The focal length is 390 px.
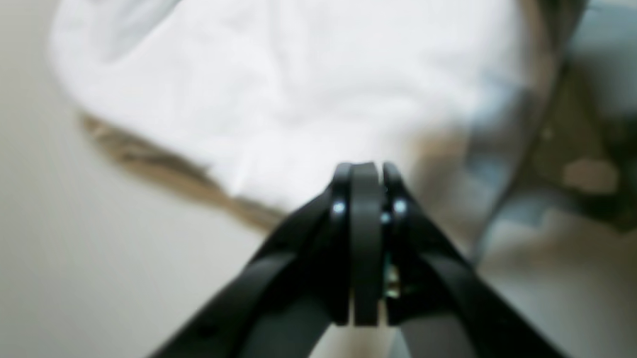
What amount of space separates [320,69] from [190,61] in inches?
2.96

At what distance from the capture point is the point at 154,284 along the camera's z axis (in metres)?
0.211

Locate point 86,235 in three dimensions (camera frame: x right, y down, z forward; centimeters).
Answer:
(-13.0, 3.3, 23.2)

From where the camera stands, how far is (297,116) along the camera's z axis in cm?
20.7

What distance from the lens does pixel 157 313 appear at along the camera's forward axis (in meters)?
0.208

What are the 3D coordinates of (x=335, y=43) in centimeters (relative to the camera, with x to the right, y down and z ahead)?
(1.0, -7.2, 21.1)

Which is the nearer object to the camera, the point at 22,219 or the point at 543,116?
the point at 543,116

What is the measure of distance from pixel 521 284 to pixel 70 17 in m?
0.293

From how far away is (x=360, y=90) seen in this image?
201 mm

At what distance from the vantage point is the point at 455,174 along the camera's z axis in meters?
0.183

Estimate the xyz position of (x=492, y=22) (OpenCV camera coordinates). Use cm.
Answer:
(8.6, -7.7, 18.6)

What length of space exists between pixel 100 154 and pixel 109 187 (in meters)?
0.022

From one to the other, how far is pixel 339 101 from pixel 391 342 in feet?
0.412

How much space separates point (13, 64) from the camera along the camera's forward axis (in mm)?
265

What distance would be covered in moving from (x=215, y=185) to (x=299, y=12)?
10.5 cm

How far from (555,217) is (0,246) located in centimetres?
30.8

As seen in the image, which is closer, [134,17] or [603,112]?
[603,112]

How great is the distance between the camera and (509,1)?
18.6 centimetres

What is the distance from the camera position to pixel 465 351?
6.0 centimetres

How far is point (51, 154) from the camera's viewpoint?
0.815 ft

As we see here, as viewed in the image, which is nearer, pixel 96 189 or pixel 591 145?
pixel 591 145
